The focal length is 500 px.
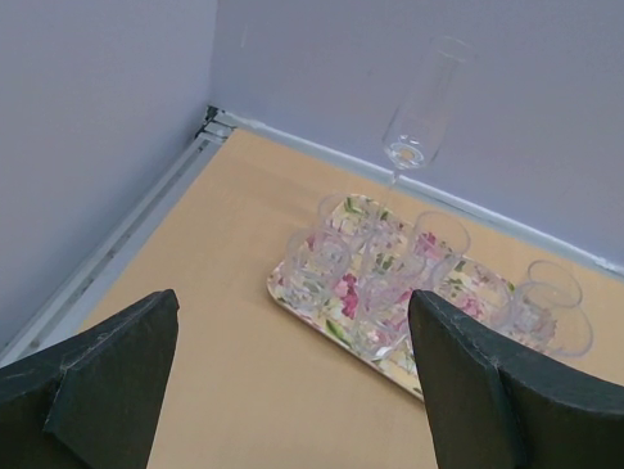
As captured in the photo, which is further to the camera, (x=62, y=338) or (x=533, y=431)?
(x=62, y=338)

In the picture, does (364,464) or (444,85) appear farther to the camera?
(444,85)

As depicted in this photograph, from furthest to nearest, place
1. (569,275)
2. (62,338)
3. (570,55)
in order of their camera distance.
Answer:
(569,275)
(570,55)
(62,338)

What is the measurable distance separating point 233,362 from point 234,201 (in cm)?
21.7

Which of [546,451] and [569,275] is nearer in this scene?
[546,451]

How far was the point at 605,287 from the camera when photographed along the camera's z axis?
2.189 feet

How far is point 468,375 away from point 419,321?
0.142 feet

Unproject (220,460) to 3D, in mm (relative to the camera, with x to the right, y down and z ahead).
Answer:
(-74, 183, 402)

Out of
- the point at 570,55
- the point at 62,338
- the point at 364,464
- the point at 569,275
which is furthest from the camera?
the point at 569,275

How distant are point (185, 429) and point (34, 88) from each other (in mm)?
294

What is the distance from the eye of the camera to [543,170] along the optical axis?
0.658 metres

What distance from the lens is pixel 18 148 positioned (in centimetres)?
38.9

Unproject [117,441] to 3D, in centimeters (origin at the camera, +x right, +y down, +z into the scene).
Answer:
(-4.1, 4.4, 10.4)

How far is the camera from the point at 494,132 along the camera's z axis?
2.115 ft

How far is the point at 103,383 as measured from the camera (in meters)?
0.098

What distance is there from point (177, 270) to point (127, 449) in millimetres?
422

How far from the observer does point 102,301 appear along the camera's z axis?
0.479m

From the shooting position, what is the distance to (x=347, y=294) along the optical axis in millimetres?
545

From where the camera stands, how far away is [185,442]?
0.405 metres

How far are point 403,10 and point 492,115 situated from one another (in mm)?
169

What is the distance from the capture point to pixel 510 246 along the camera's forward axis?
678mm

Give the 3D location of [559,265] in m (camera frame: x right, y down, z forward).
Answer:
(0.334, 0.042, 0.674)

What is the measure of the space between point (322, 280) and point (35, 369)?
46.7cm
